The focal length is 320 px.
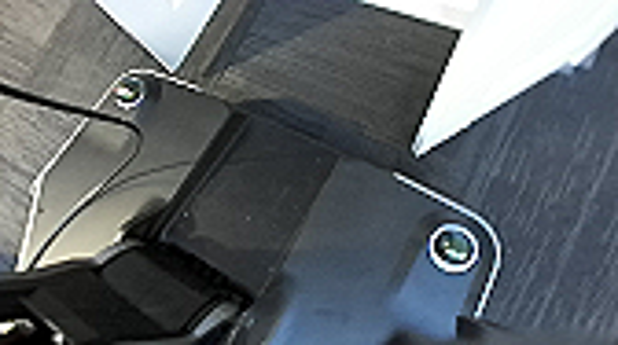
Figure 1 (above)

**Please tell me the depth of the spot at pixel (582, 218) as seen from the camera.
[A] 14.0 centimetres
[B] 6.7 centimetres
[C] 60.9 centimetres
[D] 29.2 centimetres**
[C] 60.9 centimetres

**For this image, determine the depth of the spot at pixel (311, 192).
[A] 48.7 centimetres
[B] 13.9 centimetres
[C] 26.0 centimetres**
[A] 48.7 centimetres

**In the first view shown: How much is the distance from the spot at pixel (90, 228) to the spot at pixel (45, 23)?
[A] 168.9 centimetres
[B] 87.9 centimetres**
[B] 87.9 centimetres

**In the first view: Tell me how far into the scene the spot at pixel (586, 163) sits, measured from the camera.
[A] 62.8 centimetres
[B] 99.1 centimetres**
[A] 62.8 centimetres

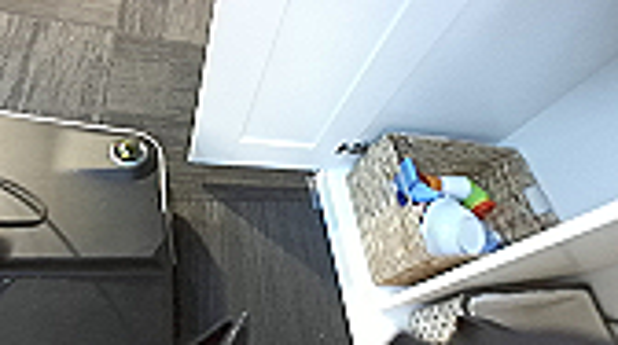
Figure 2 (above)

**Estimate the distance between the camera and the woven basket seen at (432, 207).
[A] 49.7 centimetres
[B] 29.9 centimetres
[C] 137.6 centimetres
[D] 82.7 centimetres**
[D] 82.7 centimetres

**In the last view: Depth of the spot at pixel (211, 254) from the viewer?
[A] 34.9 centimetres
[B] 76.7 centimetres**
[B] 76.7 centimetres

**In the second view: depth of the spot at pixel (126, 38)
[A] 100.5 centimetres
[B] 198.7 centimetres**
[A] 100.5 centimetres

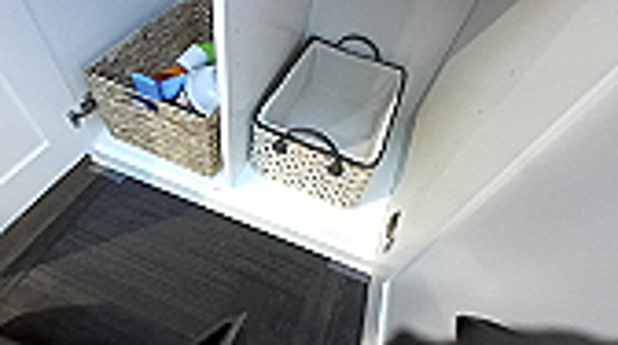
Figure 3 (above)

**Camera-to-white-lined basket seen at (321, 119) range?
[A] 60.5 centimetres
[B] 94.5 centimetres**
[B] 94.5 centimetres

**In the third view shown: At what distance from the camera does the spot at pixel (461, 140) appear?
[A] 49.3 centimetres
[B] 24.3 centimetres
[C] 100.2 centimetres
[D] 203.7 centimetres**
[A] 49.3 centimetres

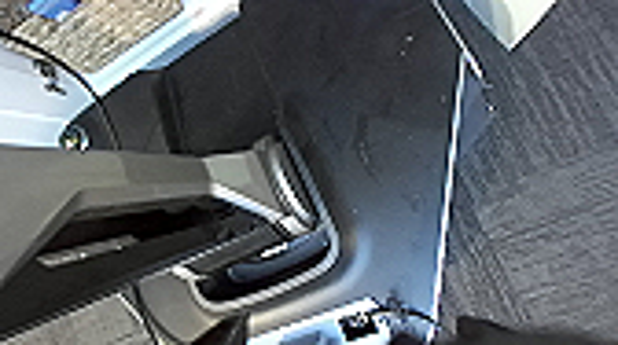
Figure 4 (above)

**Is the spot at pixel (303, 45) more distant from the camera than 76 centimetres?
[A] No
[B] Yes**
[A] No

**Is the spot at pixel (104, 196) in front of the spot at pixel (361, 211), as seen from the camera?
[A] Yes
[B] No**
[A] Yes

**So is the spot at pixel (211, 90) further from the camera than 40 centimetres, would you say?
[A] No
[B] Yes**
[B] Yes

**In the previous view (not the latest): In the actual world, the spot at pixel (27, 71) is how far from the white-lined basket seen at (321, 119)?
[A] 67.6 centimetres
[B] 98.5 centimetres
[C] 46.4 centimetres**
[A] 67.6 centimetres

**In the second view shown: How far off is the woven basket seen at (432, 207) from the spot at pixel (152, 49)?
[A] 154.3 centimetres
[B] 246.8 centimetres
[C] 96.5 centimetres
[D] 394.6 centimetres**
[C] 96.5 centimetres

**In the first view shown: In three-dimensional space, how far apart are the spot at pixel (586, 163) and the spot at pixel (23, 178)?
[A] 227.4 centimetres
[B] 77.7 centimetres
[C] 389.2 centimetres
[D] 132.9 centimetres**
[D] 132.9 centimetres

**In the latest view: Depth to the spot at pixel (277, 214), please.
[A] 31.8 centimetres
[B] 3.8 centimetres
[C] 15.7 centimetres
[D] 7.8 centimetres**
[A] 31.8 centimetres

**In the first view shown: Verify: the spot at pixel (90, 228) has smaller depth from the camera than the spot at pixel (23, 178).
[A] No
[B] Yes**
[B] Yes

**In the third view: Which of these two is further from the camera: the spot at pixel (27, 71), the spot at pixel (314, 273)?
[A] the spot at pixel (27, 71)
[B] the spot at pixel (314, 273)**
[B] the spot at pixel (314, 273)

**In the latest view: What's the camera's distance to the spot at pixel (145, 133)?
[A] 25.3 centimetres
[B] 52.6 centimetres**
[B] 52.6 centimetres

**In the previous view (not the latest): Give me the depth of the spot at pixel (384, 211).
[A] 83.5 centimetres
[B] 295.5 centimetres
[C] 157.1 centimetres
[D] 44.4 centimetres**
[A] 83.5 centimetres

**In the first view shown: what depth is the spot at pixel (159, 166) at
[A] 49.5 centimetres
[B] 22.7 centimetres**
[A] 49.5 centimetres

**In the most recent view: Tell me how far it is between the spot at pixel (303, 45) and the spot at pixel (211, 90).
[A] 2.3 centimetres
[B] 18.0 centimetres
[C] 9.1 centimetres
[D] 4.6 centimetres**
[B] 18.0 centimetres

